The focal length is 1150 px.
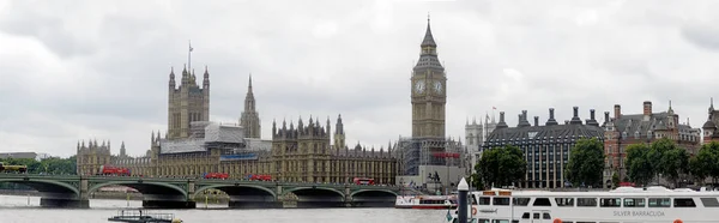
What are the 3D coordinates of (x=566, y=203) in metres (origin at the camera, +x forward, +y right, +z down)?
(55.53, 10.02, 4.44)

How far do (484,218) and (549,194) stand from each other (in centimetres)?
363

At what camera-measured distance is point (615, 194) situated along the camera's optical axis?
54156 mm

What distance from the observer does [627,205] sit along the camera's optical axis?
176 feet

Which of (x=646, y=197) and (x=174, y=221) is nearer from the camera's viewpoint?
(x=646, y=197)

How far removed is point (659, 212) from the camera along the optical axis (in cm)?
5241

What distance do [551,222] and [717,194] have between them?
8.22 metres

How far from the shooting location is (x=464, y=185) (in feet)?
165

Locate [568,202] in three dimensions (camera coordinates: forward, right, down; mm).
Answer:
(55500, 10130, 4383)

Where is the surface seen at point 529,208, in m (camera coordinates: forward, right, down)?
(56.34, 8.34, 4.74)

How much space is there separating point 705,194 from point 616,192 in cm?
453

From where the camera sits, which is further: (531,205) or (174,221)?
(174,221)

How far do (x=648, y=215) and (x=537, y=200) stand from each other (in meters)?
5.86

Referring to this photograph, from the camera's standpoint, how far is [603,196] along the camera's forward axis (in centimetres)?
5428

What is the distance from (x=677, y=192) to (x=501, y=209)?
8835 millimetres

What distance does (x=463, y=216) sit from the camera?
167 feet

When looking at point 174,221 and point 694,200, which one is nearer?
point 694,200

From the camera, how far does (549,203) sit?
5600 cm

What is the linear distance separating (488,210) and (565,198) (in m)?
4.04

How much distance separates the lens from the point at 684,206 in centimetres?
5188

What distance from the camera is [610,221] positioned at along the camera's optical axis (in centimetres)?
5416
